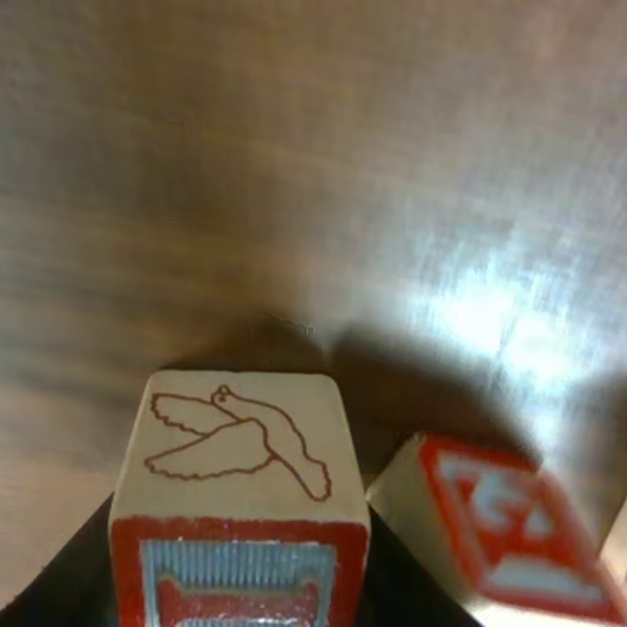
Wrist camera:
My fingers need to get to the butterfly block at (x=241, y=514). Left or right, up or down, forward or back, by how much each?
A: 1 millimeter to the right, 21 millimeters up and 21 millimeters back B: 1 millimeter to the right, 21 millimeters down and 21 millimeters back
A: 1 millimeter to the right, 21 millimeters up and 21 millimeters back
